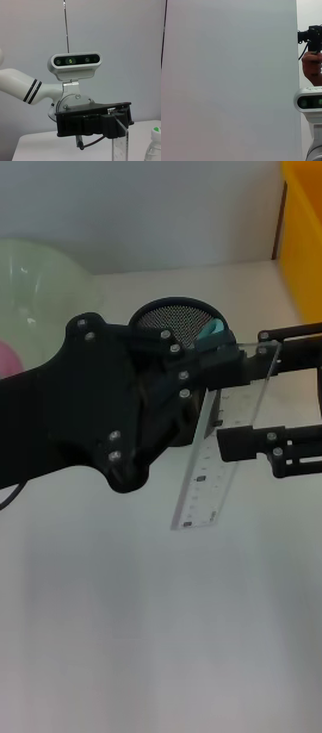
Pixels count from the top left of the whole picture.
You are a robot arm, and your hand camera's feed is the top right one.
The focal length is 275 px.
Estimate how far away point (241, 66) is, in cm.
80.2
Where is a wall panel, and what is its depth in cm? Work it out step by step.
Position in the image: (228, 52)
Opposite edges: (163, 52), (297, 52)
Span in pixels = 297 − 163 = 134 px
Actual span ≈ 39.1 cm
Distance = focal length × actual span ÷ span in pixels = 275 × 39.1 ÷ 134 = 80.2 cm
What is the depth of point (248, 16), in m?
0.84
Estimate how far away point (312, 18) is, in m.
3.79
